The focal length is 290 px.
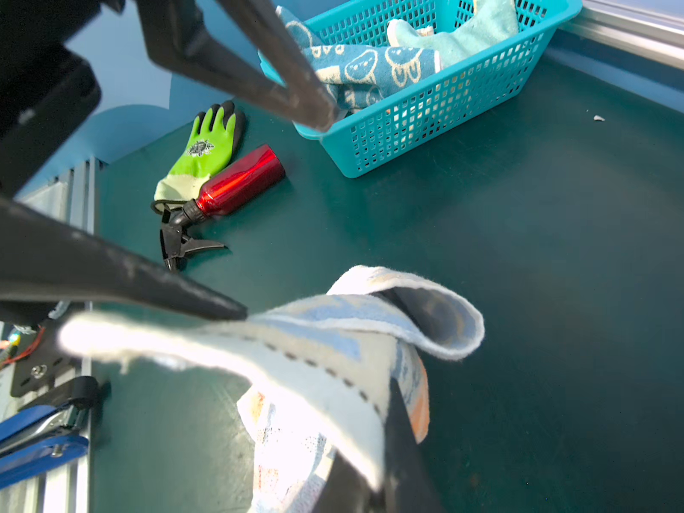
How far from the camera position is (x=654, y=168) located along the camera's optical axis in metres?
0.28

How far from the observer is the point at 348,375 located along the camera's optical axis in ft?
0.26

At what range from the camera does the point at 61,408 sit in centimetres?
30.8

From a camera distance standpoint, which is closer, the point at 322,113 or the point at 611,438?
the point at 322,113

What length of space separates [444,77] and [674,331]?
288mm

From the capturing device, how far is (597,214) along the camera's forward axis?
27.5 centimetres

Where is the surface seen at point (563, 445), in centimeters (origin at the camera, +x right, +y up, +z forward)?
(16.2, -12.8, 20.7)

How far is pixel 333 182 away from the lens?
396 mm

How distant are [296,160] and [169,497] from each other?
1.236ft

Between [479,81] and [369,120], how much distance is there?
14.6cm

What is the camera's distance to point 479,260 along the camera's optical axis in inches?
11.33

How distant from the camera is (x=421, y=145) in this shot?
1.270 feet

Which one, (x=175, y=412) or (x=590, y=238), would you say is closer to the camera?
(x=590, y=238)

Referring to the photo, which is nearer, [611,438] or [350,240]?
[611,438]

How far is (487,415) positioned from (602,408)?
0.272 ft

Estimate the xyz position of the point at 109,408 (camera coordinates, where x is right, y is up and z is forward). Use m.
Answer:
(-0.236, -0.144, 0.323)

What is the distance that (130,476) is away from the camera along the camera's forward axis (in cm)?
28.4
